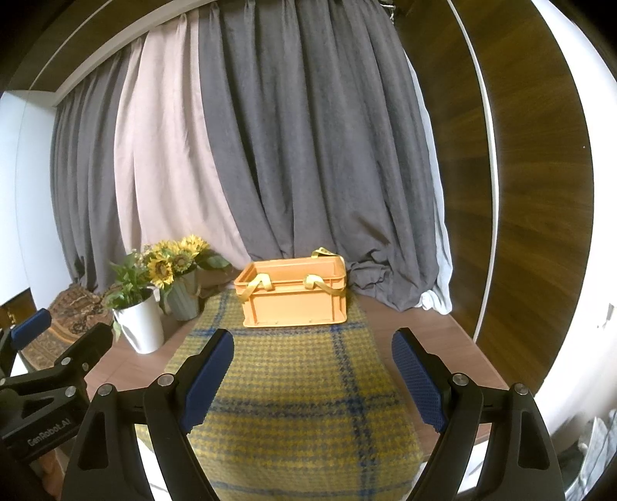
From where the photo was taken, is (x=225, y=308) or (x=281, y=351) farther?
(x=225, y=308)

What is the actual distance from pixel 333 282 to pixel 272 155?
430 millimetres

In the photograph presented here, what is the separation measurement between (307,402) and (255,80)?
0.864 meters

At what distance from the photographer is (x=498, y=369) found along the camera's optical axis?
35.8cm

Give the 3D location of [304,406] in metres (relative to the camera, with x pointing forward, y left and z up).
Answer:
(0.371, 0.015, -0.253)

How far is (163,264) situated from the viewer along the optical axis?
1.898ft

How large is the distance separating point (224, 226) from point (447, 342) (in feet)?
2.618

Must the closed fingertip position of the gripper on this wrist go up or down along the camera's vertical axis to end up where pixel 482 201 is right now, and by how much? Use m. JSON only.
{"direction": "up", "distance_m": 0.178}

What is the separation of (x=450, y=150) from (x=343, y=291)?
48.3 centimetres

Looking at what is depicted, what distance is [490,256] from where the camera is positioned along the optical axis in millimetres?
411

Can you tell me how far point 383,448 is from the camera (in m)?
0.269

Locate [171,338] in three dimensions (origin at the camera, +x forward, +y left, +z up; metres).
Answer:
(0.597, 0.424, -0.220)

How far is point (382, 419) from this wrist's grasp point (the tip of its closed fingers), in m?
0.316

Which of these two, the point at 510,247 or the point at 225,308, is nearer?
the point at 510,247

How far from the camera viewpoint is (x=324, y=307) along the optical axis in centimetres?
62.0

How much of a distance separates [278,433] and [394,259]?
57.2 cm

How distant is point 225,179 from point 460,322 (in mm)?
837

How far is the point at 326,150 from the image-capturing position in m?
0.690

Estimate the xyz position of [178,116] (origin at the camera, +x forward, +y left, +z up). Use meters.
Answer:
(0.608, 0.464, 0.515)

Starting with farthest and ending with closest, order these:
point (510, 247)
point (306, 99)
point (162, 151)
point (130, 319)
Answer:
point (162, 151) > point (306, 99) > point (130, 319) > point (510, 247)

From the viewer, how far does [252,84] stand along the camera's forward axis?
56.7 cm

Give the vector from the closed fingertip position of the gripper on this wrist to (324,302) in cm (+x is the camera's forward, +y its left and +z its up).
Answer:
(48.3, -2.8, -6.0)

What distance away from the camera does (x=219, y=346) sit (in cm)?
9.2

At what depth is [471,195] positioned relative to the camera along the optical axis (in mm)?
455

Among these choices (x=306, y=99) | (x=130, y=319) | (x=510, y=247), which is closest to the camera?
(x=510, y=247)

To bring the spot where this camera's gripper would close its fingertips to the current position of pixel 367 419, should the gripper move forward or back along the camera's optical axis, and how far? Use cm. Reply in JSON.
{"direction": "forward", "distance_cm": 20.1}

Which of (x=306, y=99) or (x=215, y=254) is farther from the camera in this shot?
(x=215, y=254)
